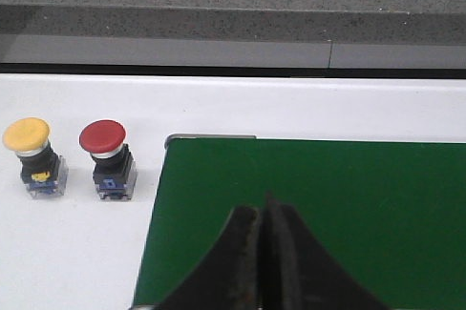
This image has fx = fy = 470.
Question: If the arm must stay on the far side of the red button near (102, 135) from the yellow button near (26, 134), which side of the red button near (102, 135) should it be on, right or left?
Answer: right

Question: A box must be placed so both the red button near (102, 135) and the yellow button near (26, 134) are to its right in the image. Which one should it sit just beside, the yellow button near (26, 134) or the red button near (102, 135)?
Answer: the yellow button

